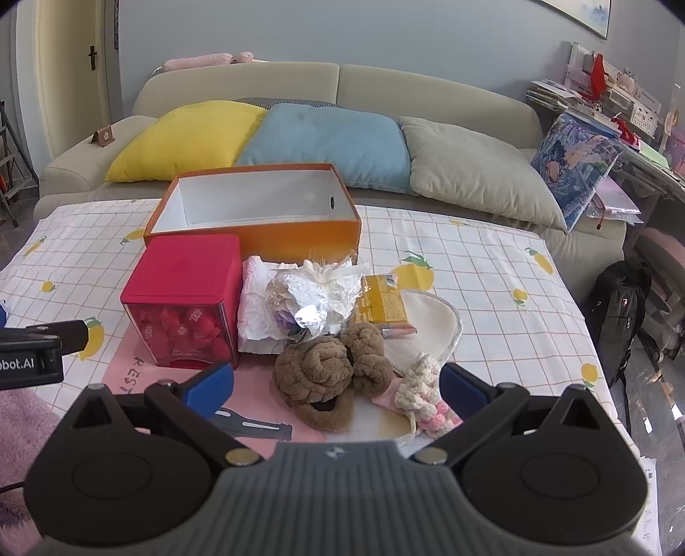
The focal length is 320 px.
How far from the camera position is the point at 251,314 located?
341mm

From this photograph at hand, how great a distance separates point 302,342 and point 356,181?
1.578ft

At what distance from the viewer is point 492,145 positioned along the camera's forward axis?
0.816m

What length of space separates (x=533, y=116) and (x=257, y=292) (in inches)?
59.08

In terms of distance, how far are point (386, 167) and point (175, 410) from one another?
27.77 inches

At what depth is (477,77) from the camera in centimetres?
119.0

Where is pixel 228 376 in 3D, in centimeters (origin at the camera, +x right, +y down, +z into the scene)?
(-4.5, 3.6, 12.3)

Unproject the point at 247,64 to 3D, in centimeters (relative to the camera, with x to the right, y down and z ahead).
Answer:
(-39.6, -98.6, 112.3)

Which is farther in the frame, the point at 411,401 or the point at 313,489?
the point at 411,401

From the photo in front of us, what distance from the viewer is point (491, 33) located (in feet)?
3.351

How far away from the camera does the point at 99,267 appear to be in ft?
1.556

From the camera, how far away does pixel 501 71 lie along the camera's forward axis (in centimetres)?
114.6

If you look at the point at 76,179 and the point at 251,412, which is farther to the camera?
the point at 76,179

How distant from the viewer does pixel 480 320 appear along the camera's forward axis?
1.499 feet

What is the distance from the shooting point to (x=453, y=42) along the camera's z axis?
3.570ft

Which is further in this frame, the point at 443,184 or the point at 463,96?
the point at 463,96

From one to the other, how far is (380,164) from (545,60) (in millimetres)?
1348

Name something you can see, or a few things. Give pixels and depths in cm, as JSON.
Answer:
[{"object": "orange box", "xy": [257, 214], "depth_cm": 60.0}, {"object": "brown fluffy toy", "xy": [332, 377], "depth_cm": 31.1}]
